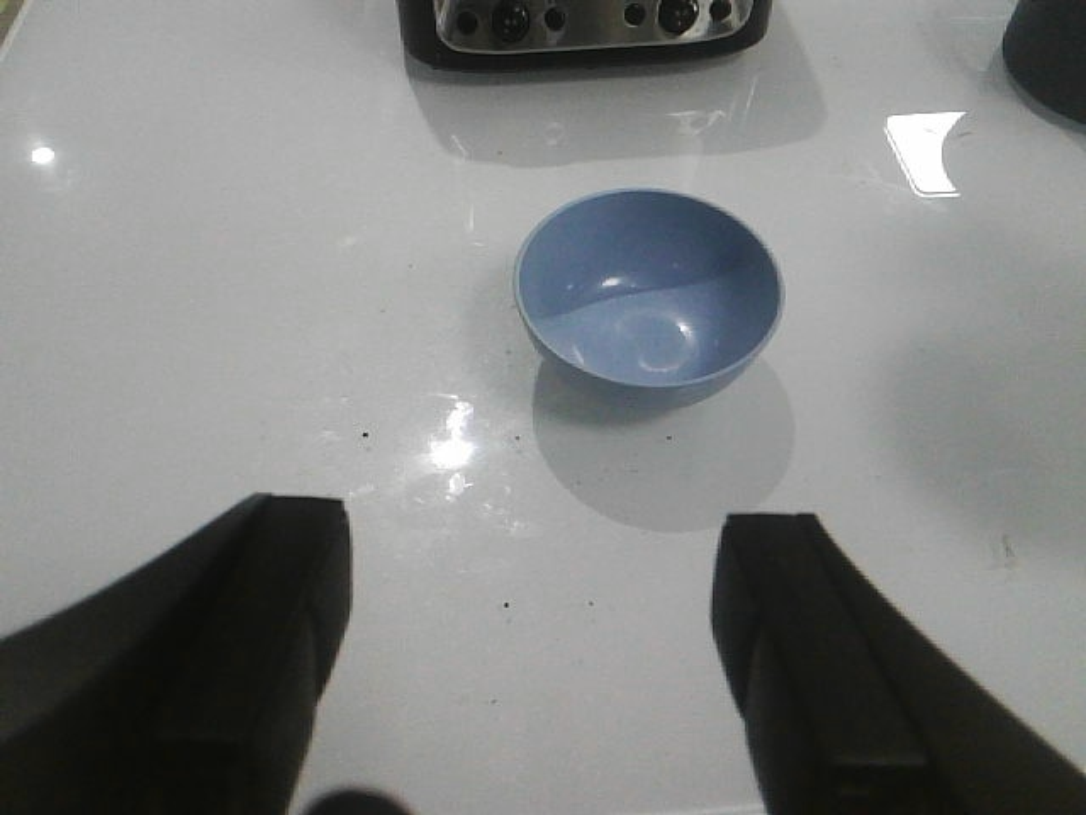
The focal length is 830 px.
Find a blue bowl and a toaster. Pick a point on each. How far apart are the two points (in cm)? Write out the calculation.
Blue bowl: at (650, 296), depth ≈ 47.8 cm
Toaster: at (465, 34), depth ≈ 58.2 cm
Offset in the image plane ≈ 22.3 cm
Depth offset = 58.2 - 47.8 = 10.4 cm
Total distance = sqrt(offset in the image plane^2 + depth offset^2) = sqrt(22.3^2 + 10.4^2) = 24.6 cm
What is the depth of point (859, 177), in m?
0.55
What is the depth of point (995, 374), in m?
0.45
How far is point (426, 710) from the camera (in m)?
0.35
